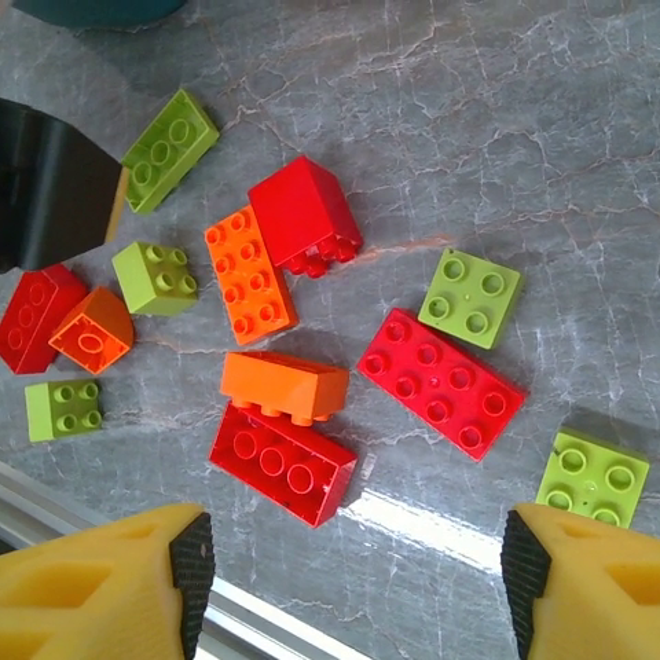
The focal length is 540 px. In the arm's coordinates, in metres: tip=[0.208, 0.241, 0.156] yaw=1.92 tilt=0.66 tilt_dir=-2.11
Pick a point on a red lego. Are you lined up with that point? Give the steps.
Red lego: pixel (466, 402)
Where the gripper would land, going straight down: (499, 431)
Error right in the image: about -0.012 m
Error up in the image: about 0.010 m
Image right, in the arm's axes = (cos(yaw), sin(yaw)) = (cos(1.92), sin(1.92)) = (-0.342, 0.940)
Image up, in the arm's axes = (-sin(yaw), cos(yaw)) = (-0.940, -0.342)
Move = error right * image right + error up * image up = -0.012 * (-0.342, 0.940) + 0.010 * (-0.940, -0.342) = (-0.005, -0.015) m
New position = tip + move = (0.208, 0.241) + (-0.005, -0.015) = (0.203, 0.226) m
Distance to move = sqrt((-0.005)^2 + (-0.015)^2) = 0.016 m
Lined up (within 0.02 m)? 0.016 < 0.02, so yes
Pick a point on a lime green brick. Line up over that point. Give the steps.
Lime green brick: pixel (473, 292)
Where the gripper would land, going straight down: (499, 431)
Error right in the image: about -0.008 m
Error up in the image: about 0.053 m
Image right, in the arm's axes = (cos(yaw), sin(yaw)) = (cos(1.92), sin(1.92)) = (-0.342, 0.940)
Image up, in the arm's axes = (-sin(yaw), cos(yaw)) = (-0.940, -0.342)
Move = error right * image right + error up * image up = -0.008 * (-0.342, 0.940) + 0.053 * (-0.940, -0.342) = (-0.047, -0.026) m
New position = tip + move = (0.208, 0.241) + (-0.047, -0.026) = (0.161, 0.215) m
Distance to move = sqrt((-0.047)^2 + (-0.026)^2) = 0.054 m
Lined up already (within 0.02 m)? 0.054 >= 0.02, so no
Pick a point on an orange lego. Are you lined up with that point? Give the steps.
Orange lego: pixel (256, 294)
Where the gripper would land, going straight down: (499, 431)
Error right in the image: about -0.116 m
Error up in the image: about 0.057 m
Image right, in the arm's axes = (cos(yaw), sin(yaw)) = (cos(1.92), sin(1.92)) = (-0.342, 0.940)
Image up, in the arm's axes = (-sin(yaw), cos(yaw)) = (-0.940, -0.342)
Move = error right * image right + error up * image up = -0.116 * (-0.342, 0.940) + 0.057 * (-0.940, -0.342) = (-0.014, -0.129) m
New position = tip + move = (0.208, 0.241) + (-0.014, -0.129) = (0.194, 0.112) m
Distance to move = sqrt((-0.014)^2 + (-0.129)^2) = 0.130 m
Lined up (within 0.02 m)? 0.130 >= 0.02, so no
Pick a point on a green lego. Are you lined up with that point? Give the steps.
Green lego: pixel (182, 131)
Where the gripper would land, going straight down: (499, 431)
Error right in the image: about -0.165 m
Error up in the image: about 0.147 m
Image right, in the arm's axes = (cos(yaw), sin(yaw)) = (cos(1.92), sin(1.92)) = (-0.342, 0.940)
Image up, in the arm's axes = (-sin(yaw), cos(yaw)) = (-0.940, -0.342)
Move = error right * image right + error up * image up = -0.165 * (-0.342, 0.940) + 0.147 * (-0.940, -0.342) = (-0.082, -0.205) m
New position = tip + move = (0.208, 0.241) + (-0.082, -0.205) = (0.126, 0.036) m
Distance to move = sqrt((-0.082)^2 + (-0.205)^2) = 0.221 m
Lined up (within 0.02 m)? 0.221 >= 0.02, so no
